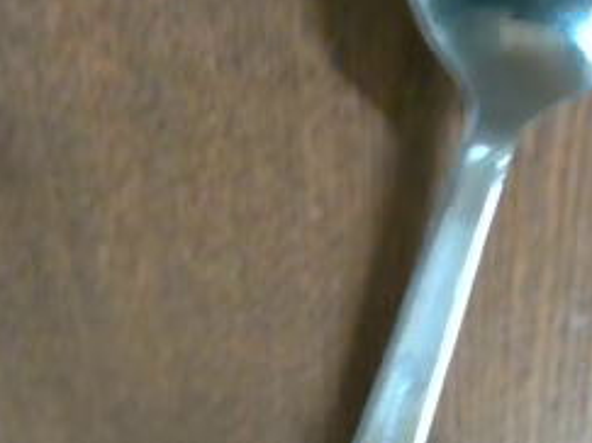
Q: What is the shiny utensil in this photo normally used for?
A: It is normally used for scooping, stirring or eating food.
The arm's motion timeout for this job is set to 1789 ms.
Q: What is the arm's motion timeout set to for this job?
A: The motion timeout is set to 1789 ms.
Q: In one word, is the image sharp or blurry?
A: Blurry
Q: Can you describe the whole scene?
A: A shiny silver utensil lies on a brown surface with a wood-like grain, with its wider end cut off by the top right of the view. It casts a dark shadow to its left, and bright highlights reflect off the metal.
Q: How far is the spot at pixel (103, 174) from where the picture was taken (cm)?
A: 13.0 cm
